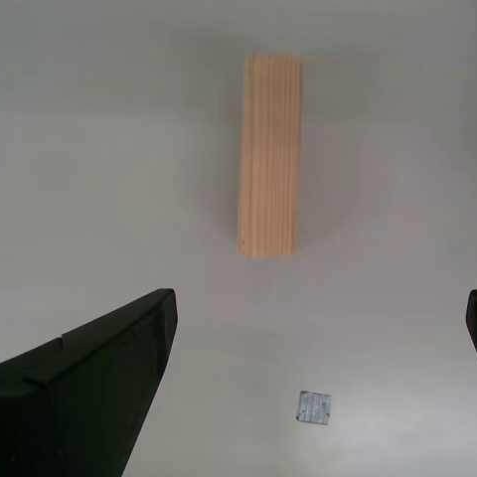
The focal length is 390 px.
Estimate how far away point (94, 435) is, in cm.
7.0
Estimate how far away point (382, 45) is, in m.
0.292
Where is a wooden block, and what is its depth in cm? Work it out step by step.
Pixel: (272, 89)
Endpoints: (267, 257), (273, 54)
Apparent size = sqrt((273 - 267)^2 + (257 - 54)^2) = 203 px
Physical size ≈ 11.8 cm
Distance = focal length * physical size / apparent size = 390 * 11.8 / 203 = 22.7 cm
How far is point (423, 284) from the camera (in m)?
0.298
